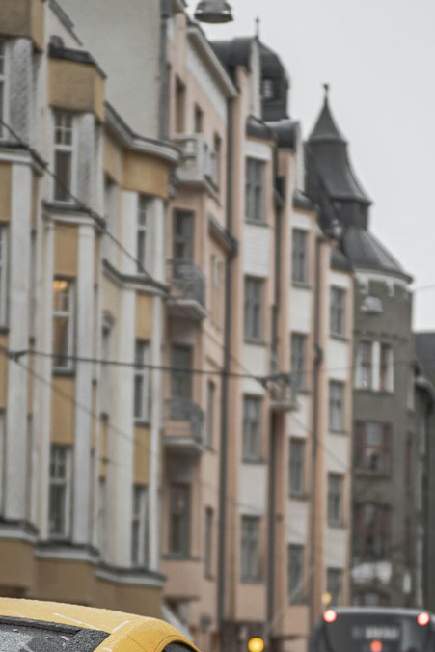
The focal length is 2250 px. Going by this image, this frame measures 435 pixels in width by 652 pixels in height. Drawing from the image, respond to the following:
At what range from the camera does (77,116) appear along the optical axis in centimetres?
4432

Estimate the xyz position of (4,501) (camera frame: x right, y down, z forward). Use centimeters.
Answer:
(-375, 307, 3936)

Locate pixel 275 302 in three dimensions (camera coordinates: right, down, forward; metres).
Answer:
(1.74, -0.71, 67.88)

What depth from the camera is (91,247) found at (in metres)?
44.3

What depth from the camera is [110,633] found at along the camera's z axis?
582 centimetres

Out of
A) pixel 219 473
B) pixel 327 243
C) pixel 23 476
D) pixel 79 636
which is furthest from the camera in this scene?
pixel 327 243

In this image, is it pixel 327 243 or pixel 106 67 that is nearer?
pixel 106 67

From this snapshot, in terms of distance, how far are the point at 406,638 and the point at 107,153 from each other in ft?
39.5

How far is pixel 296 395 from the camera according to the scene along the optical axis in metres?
70.1

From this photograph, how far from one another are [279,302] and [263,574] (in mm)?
8735

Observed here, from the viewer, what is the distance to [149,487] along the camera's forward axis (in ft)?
165

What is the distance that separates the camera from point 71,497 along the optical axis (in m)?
43.7

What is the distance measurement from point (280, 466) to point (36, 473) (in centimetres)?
2802

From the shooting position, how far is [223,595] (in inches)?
2375

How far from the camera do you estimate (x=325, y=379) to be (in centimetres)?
7654

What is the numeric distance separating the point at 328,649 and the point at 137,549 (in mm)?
5574

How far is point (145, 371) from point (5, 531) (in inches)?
484

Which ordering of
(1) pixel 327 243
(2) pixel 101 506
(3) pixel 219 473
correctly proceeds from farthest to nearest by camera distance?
(1) pixel 327 243
(3) pixel 219 473
(2) pixel 101 506

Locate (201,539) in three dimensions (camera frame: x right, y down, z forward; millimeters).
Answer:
(-417, 5414, 56766)

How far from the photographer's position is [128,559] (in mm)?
48432

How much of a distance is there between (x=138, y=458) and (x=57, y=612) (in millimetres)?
43606

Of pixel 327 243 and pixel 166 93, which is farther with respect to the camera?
pixel 327 243

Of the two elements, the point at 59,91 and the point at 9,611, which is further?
the point at 59,91
